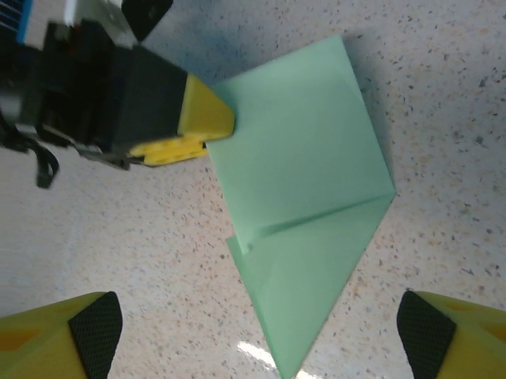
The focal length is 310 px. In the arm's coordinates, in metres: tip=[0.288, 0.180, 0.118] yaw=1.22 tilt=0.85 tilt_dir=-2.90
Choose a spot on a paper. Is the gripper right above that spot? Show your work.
Paper: pixel (303, 173)
Going straight down, the gripper lands at: (357, 282)
Error right in the picture ≈ -0.019 m
Error up in the picture ≈ 0.064 m
Picture right, in the arm's axes = (cos(yaw), sin(yaw)) = (cos(1.22), sin(1.22)) = (0.344, 0.939)
Picture up, in the arm's axes = (-sin(yaw), cos(yaw)) = (-0.939, 0.344)
Move = error right · picture right + error up · picture up = -0.019 · (0.344, 0.939) + 0.064 · (-0.939, 0.344) = (-0.067, 0.004) m
New position = tip + move = (0.288, 0.180) + (-0.067, 0.004) = (0.221, 0.184) m
Length of the move = √((-0.067)² + 0.004²) = 0.067 m
Lined up (within 0.02 m)? 0.067 ≥ 0.02, so no
